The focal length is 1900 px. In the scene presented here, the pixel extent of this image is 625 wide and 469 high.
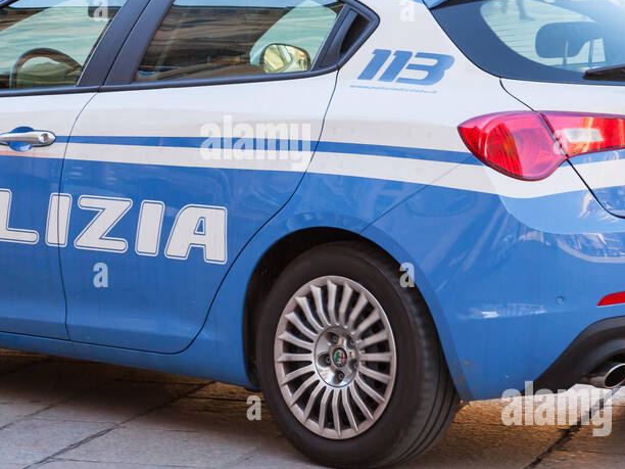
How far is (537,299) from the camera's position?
16.1 ft

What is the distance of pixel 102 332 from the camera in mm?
5691

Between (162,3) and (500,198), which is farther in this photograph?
(162,3)

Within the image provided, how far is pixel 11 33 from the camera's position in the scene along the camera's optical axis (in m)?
6.18

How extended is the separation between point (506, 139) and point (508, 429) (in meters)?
1.24

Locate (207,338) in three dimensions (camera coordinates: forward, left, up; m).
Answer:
(5.47, 0.30, -0.30)

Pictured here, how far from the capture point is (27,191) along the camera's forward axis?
229 inches

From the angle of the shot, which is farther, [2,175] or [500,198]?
[2,175]

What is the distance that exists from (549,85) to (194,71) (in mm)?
1144

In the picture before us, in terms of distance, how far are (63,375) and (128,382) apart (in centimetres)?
26

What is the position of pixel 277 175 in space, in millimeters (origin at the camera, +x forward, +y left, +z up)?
(5274, 98, 165)

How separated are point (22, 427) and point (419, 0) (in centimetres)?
180

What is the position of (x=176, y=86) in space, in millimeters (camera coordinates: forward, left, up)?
(5638, 406, 441)

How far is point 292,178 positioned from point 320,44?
0.44 metres

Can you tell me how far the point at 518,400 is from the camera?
6189mm

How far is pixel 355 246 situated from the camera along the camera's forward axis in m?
5.18

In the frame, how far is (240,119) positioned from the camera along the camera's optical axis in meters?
5.41

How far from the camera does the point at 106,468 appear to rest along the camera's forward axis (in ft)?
17.5

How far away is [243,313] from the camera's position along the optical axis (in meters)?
5.39

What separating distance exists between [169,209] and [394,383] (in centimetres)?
88
